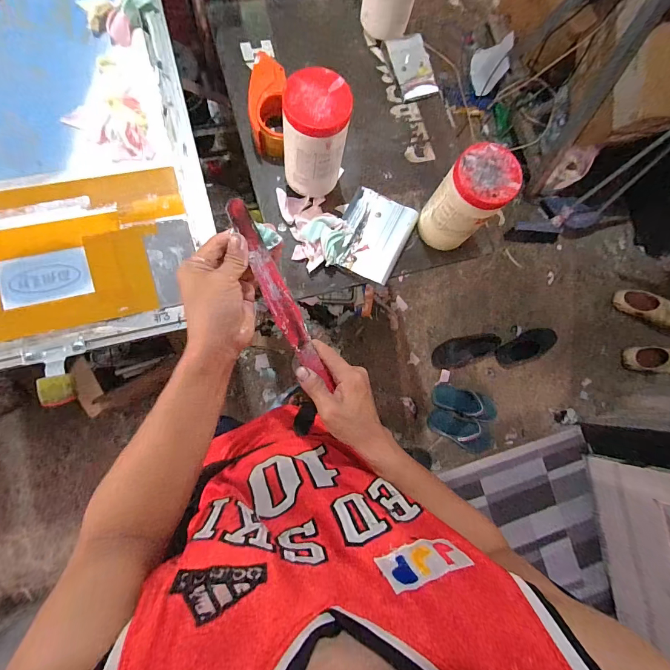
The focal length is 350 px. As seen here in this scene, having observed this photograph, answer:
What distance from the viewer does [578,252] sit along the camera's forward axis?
1655mm

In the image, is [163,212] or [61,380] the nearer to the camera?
[61,380]

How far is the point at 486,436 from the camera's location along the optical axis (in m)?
1.467

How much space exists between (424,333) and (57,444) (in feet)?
4.841

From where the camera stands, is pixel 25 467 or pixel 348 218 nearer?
pixel 348 218

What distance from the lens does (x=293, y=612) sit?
238mm

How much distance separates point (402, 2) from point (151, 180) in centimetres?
54.8

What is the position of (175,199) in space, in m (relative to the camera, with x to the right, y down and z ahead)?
(-0.261, -0.222, 0.579)

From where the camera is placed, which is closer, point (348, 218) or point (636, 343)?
point (348, 218)

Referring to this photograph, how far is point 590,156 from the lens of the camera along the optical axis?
56.99 inches

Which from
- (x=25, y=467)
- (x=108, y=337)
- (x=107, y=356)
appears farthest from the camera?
(x=25, y=467)

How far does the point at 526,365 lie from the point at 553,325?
0.228 metres

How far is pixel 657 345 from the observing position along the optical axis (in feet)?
5.263

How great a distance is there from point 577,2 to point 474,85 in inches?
19.28

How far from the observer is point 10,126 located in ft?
1.829

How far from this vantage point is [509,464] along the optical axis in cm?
145.2

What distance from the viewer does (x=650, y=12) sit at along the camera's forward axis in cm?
106.6

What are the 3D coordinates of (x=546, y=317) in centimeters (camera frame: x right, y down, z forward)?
(96.5, -8.1, 160.8)

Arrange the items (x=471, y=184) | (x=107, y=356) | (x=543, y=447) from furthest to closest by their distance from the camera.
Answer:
(x=543, y=447) > (x=107, y=356) > (x=471, y=184)

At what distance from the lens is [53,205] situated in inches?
21.99

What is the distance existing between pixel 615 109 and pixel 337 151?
4.387ft

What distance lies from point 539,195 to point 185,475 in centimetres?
186.4

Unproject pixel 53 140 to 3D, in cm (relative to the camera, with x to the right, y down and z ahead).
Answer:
(-45.3, -31.2, 56.7)
